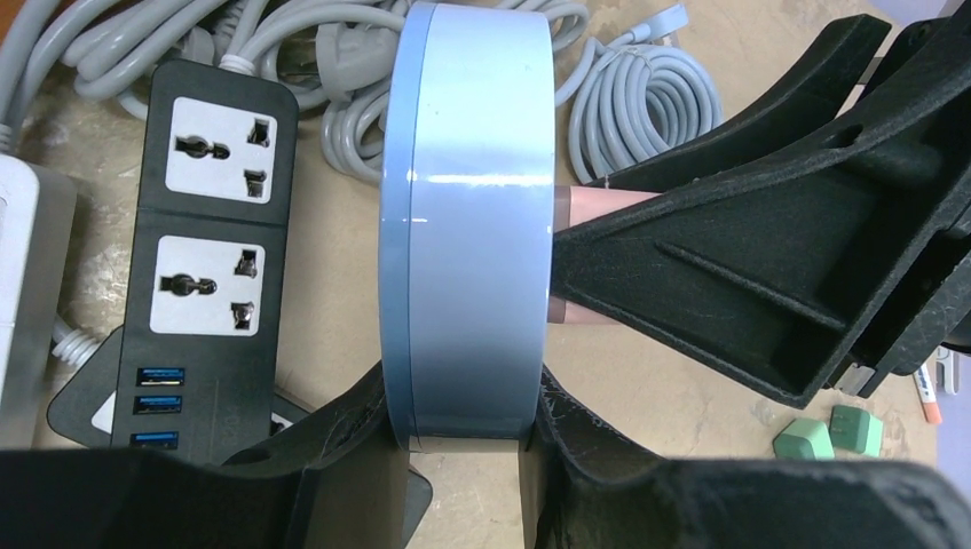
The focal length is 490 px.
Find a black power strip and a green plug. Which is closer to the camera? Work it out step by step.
Black power strip: pixel (194, 403), depth ~ 17.2 cm
Green plug: pixel (854, 426), depth ~ 46.0 cm
Depths: 17.2 < 46.0
Closer: black power strip
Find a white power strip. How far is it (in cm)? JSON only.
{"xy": [38, 193], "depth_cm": 16.6}
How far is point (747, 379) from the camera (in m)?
0.129
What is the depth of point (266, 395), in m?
0.183
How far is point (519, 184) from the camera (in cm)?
7.9
